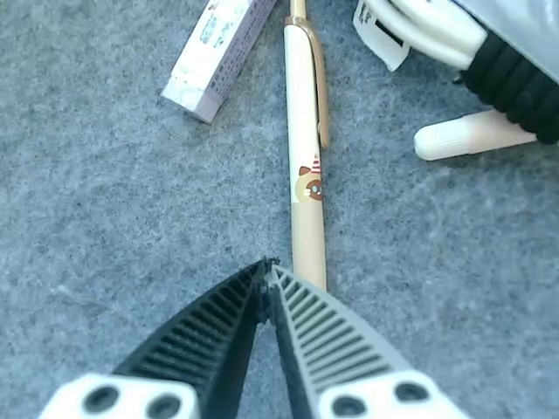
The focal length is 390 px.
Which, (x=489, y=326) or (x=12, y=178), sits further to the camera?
(x=12, y=178)

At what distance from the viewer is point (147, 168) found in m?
0.155

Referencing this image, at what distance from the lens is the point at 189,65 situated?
141 millimetres

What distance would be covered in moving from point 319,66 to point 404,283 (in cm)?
8.0

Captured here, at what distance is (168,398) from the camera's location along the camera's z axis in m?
0.069

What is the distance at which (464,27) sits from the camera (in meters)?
0.102

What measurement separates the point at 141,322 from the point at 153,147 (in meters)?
0.067

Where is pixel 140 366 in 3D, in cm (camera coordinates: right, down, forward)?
(-2.8, 3.2, 8.0)

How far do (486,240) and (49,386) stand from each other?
0.544 ft

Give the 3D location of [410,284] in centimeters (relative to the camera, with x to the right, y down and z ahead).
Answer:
(4.3, 2.5, 12.8)

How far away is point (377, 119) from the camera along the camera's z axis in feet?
0.454

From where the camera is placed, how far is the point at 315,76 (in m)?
0.140

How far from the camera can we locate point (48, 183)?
0.535 ft

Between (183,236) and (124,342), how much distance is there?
4.5 cm

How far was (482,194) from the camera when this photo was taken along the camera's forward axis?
127 mm

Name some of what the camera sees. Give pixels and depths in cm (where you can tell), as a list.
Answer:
- white cord (419, 26)
- beige pen (306, 167): 13.4 cm
- small boxed eraser (219, 51): 13.9 cm

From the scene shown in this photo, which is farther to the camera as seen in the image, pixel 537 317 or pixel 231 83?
pixel 231 83

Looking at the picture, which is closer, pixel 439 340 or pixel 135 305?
pixel 439 340
